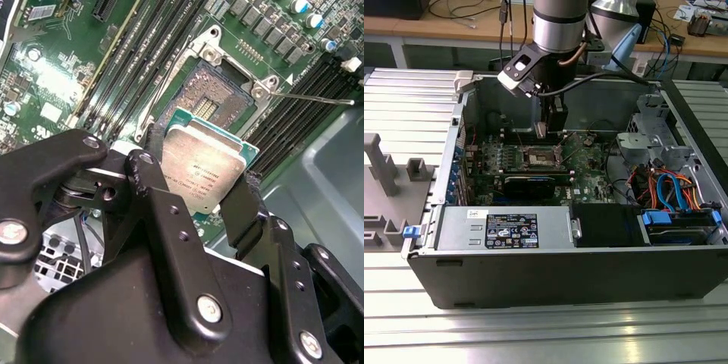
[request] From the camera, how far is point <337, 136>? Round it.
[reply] Approximately 24 cm.
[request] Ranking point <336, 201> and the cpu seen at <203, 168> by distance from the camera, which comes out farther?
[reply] That's point <336, 201>.
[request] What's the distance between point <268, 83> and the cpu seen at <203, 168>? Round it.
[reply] I get 11 cm.
